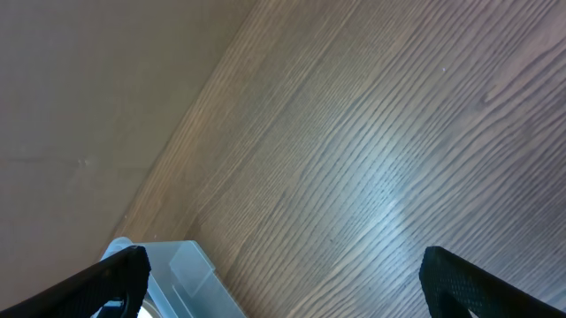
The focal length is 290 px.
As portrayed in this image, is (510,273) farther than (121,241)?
No

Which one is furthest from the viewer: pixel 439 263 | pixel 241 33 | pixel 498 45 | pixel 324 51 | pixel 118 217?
pixel 118 217

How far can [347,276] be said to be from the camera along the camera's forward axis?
371 mm

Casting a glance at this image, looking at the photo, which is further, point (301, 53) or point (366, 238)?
point (301, 53)

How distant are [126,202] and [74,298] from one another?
588mm

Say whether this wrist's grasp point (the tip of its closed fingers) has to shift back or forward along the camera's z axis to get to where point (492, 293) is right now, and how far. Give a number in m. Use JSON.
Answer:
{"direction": "back", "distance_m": 0.031}

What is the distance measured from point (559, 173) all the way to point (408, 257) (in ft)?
0.563

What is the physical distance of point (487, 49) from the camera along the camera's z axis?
1.049 feet

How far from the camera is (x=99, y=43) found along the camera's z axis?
0.373m

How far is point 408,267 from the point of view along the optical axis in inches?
13.32

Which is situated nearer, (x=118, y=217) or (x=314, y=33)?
(x=314, y=33)

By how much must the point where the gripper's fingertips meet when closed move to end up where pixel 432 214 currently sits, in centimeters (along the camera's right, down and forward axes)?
(17.6, 3.1, 23.7)

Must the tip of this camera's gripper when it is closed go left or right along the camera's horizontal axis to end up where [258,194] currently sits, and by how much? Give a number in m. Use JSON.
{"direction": "left", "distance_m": 0.034}

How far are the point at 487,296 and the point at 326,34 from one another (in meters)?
0.410

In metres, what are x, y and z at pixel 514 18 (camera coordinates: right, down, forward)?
(0.256, -0.153, 0.311)

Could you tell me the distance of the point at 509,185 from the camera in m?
0.300

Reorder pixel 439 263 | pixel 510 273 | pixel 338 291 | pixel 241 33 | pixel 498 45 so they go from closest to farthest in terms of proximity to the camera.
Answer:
pixel 439 263 < pixel 510 273 < pixel 498 45 < pixel 338 291 < pixel 241 33

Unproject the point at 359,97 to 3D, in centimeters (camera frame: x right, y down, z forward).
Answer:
(10.6, -8.1, 38.5)

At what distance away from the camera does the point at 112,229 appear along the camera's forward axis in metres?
0.605

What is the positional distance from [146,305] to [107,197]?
235 mm

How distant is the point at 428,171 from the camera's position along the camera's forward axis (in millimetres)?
338

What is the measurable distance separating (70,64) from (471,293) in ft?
1.513

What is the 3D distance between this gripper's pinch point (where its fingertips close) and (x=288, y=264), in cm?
33.9

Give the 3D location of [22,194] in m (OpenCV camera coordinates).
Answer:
(-0.392, 0.056, 0.431)

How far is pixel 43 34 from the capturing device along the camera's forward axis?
0.330 m

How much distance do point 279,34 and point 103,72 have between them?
0.264m

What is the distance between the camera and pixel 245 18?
49.1 cm
